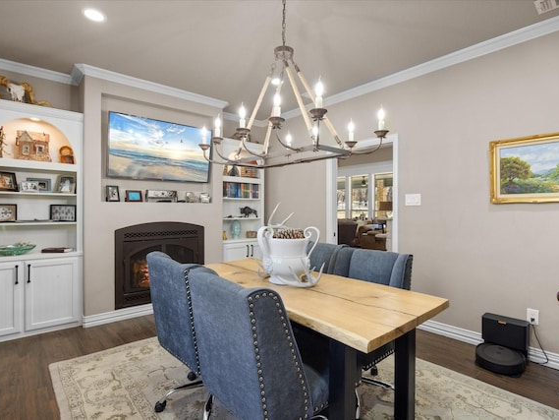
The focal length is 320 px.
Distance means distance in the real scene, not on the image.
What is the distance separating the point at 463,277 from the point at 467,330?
487 mm

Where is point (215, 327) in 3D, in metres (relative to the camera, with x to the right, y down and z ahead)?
(-0.26, 0.48, 1.32)

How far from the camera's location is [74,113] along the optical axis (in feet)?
11.0

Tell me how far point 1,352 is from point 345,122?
4117mm

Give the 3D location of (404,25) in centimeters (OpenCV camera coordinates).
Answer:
(99, -146, 248)

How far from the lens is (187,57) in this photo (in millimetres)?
3091

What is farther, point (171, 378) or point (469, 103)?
point (469, 103)

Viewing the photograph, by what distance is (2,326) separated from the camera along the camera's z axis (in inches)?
117

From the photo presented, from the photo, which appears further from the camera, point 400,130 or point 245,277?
point 400,130

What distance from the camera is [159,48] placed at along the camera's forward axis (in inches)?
115

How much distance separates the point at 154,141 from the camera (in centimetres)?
385

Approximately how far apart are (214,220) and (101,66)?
2125 mm

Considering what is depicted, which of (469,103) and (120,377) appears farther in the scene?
(469,103)

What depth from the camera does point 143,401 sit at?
80.6 inches

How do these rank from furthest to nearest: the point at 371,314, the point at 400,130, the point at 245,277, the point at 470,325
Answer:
the point at 400,130
the point at 470,325
the point at 245,277
the point at 371,314

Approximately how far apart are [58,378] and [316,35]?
329 cm

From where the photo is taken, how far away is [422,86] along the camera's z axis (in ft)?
10.6

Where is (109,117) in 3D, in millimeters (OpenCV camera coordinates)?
(-1853, -1008, 3517)

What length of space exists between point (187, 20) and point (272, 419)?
2.69 meters

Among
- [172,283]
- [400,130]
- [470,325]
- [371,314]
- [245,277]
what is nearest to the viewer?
[371,314]

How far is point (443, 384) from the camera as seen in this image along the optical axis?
218cm

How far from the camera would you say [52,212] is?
3486mm

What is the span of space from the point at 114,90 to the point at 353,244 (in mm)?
5554
